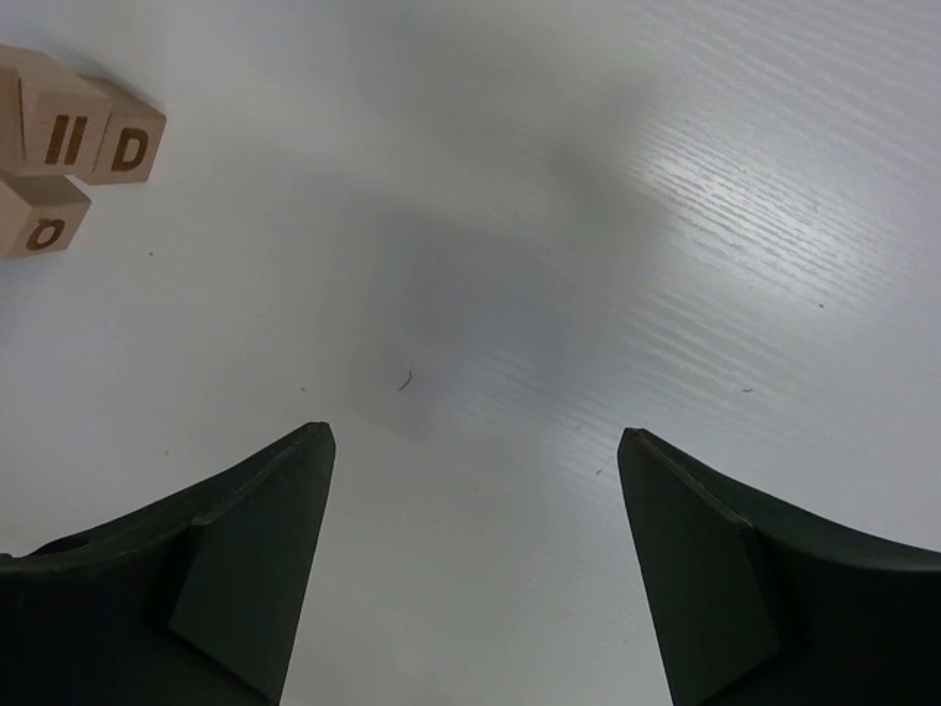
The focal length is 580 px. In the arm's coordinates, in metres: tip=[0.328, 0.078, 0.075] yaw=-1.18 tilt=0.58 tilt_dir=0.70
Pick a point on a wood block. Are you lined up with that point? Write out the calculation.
Wood block: at (44, 209)
Going straight down, the gripper lands at: (516, 347)
Offset right in the image ≈ -0.188 m
Offset up in the image ≈ 0.055 m
Image right, in the arm's axes = (cos(yaw), sin(yaw)) = (cos(-1.18), sin(-1.18)) = (0.381, -0.925)
Image up, in the arm's axes = (-sin(yaw), cos(yaw)) = (0.925, 0.381)
Move = offset right × image right + offset up × image up = -0.188 × (0.381, -0.925) + 0.055 × (0.925, 0.381) = (-0.021, 0.195) m
Goal = tip + move = (0.328, 0.078) + (-0.021, 0.195) = (0.307, 0.273) m
Distance to move = √((-0.021)² + 0.195²) = 0.196 m
Lined up (within 0.02 m)? 0.196 ≥ 0.02, so no
